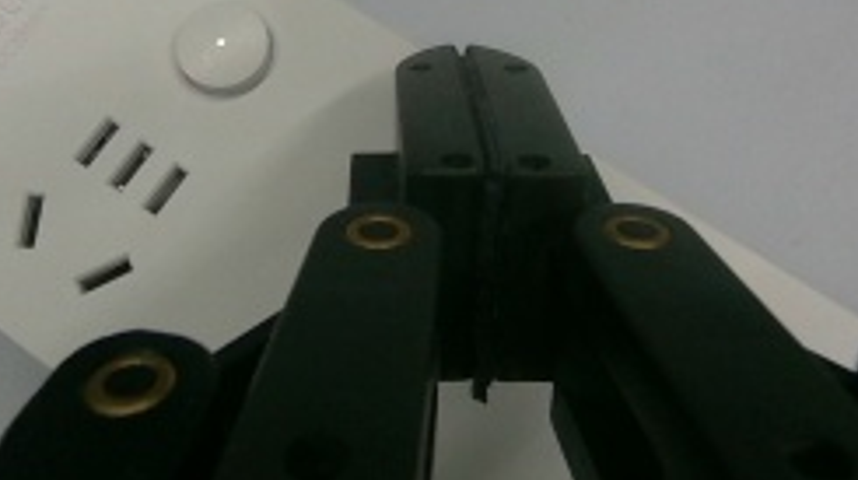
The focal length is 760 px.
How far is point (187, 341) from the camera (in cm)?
6.5
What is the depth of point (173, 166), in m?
0.110
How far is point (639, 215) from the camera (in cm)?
8.0
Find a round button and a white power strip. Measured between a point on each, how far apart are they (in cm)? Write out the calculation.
Round button: at (222, 40), depth ≈ 11.4 cm
White power strip: at (113, 99), depth ≈ 11.3 cm
Gap across the image ≈ 1.8 cm
Depth gap = 11.4 − 11.3 = 0.1 cm
Distance = √(gap across the image² + depth gap²) = √(1.8² + 0.1²) = 1.8 cm
